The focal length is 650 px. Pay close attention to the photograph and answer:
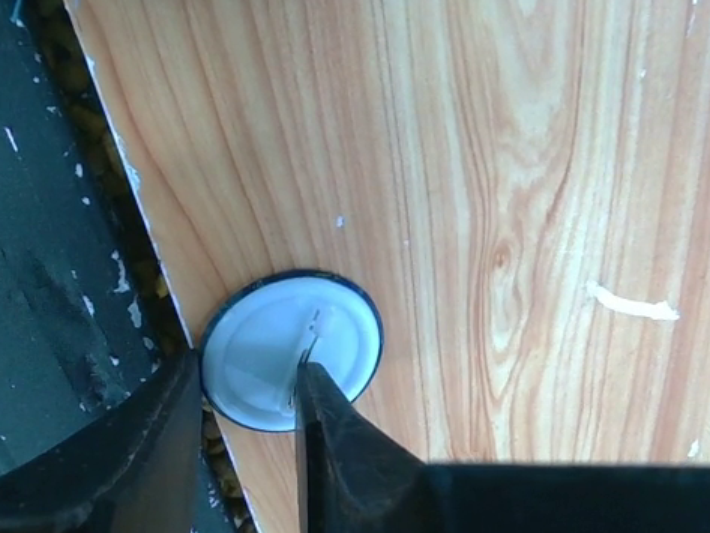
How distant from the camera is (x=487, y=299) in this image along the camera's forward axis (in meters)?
0.16

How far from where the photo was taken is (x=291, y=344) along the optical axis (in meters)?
0.14

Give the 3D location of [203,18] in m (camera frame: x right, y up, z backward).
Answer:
(-0.026, 0.043, -0.109)

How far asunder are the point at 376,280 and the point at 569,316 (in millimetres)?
56

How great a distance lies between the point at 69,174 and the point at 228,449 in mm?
78

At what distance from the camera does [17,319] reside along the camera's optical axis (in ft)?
0.40

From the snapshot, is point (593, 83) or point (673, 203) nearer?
point (593, 83)

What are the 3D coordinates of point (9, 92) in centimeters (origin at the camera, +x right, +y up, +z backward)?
(-5.9, 3.0, -10.4)

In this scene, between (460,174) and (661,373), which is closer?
(460,174)

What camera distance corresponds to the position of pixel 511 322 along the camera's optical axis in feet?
0.54

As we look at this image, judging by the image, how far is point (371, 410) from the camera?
16.4 centimetres

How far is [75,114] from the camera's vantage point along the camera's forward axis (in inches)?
4.42

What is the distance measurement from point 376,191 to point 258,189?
25mm

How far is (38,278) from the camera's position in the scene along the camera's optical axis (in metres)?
0.12

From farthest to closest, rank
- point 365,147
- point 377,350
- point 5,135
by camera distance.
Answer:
1. point 377,350
2. point 365,147
3. point 5,135

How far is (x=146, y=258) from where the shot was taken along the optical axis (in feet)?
0.42

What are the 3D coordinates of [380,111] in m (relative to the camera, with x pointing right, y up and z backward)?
(0.004, 0.030, -0.128)

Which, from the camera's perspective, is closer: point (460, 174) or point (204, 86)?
point (204, 86)

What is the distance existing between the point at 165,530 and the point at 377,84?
0.09 metres

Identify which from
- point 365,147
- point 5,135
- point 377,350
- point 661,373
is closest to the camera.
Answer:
point 5,135

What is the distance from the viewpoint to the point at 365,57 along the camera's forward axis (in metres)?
0.12

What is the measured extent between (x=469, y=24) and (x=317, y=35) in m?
0.03
